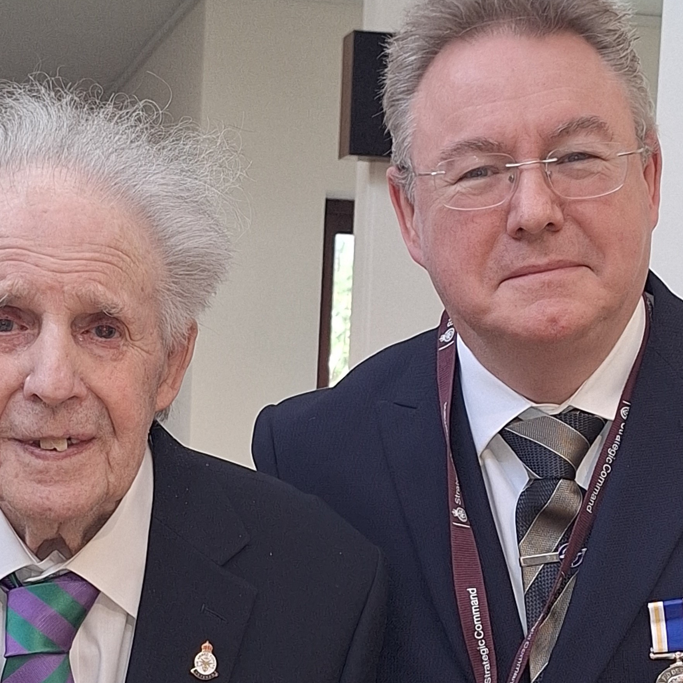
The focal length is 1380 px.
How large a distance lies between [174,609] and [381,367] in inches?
21.9

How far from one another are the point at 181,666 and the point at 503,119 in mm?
754

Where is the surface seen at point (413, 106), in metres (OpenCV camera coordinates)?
(0.09, -0.30, 1.81)

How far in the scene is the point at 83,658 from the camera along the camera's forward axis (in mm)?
1606

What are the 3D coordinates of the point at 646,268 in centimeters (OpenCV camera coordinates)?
(39, -9, 178)

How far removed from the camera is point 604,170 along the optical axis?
66.9 inches

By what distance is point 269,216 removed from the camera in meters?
6.66

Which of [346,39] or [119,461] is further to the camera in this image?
[346,39]

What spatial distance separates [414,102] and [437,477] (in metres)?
0.49

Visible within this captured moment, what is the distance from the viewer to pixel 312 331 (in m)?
6.72

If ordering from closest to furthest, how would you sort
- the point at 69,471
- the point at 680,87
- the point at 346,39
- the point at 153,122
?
1. the point at 69,471
2. the point at 153,122
3. the point at 680,87
4. the point at 346,39

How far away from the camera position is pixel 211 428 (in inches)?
257

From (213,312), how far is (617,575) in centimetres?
497

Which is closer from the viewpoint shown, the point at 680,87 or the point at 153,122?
the point at 153,122

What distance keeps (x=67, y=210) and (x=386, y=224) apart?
2.58 metres

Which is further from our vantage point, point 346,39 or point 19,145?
point 346,39

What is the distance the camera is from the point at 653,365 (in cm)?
176

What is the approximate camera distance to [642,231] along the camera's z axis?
173 cm

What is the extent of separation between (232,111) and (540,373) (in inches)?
200

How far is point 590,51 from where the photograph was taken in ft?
5.69

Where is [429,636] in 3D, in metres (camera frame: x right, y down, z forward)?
(0.11, 0.37, 1.70)

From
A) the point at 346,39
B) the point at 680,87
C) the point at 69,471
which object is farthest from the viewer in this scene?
the point at 346,39

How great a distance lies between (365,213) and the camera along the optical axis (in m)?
4.11
